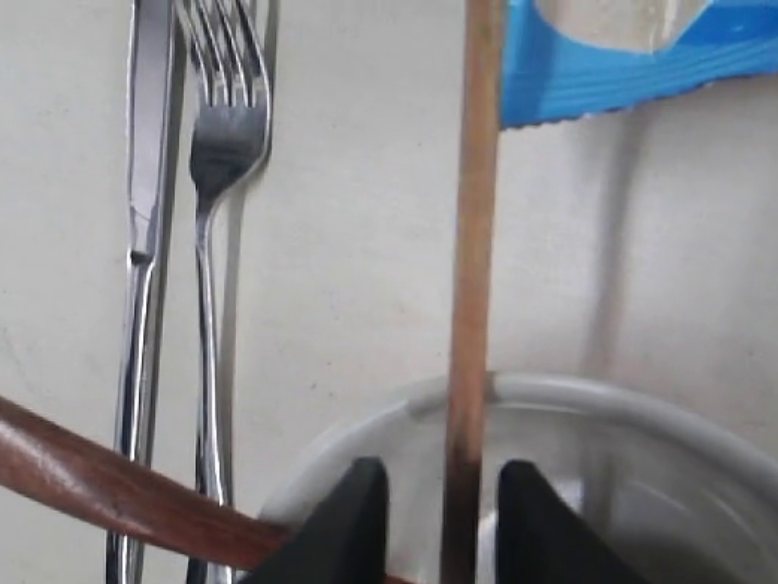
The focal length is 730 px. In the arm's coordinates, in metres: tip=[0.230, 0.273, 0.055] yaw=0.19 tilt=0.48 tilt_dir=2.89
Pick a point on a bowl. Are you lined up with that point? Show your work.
Bowl: at (702, 514)
Where the gripper would land: (525, 443)
Gap right in the picture ≈ 0.039 m
Gap up in the picture ≈ -0.011 m
Picture right, in the arm's axes = (cos(yaw), sin(yaw)) = (cos(0.19), sin(0.19)) = (0.982, 0.189)
Picture up, in the arm's axes = (-sin(yaw), cos(yaw)) = (-0.189, 0.982)
Move = gap right · picture right + gap up · picture up = 0.039 · (0.982, 0.189) + (-0.011) · (-0.189, 0.982) = (0.040, -0.003) m
Target = tip + move = (0.230, 0.273) + (0.040, -0.003) = (0.270, 0.270) m
Length of the move = √(0.040² + (-0.003)²) = 0.040 m
Lined up (within 0.02 m)? 0.040 ≥ 0.02, so no
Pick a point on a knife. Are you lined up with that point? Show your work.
Knife: at (156, 63)
Where the gripper would land: (525, 443)
Gap right in the picture ≈ -0.118 m
Gap up in the picture ≈ 0.092 m
Picture right, in the arm's axes = (cos(yaw), sin(yaw)) = (cos(0.19), sin(0.19)) = (0.982, 0.189)
Picture up, in the arm's axes = (-sin(yaw), cos(yaw)) = (-0.189, 0.982)
Move = gap right · picture right + gap up · picture up = -0.118 · (0.982, 0.189) + 0.092 · (-0.189, 0.982) = (-0.133, 0.068) m
Target = tip + move = (0.230, 0.273) + (-0.133, 0.068) = (0.097, 0.341) m
Length of the move = √((-0.133)² + 0.068²) = 0.149 m
Lined up (within 0.02 m)? 0.149 ≥ 0.02, so no
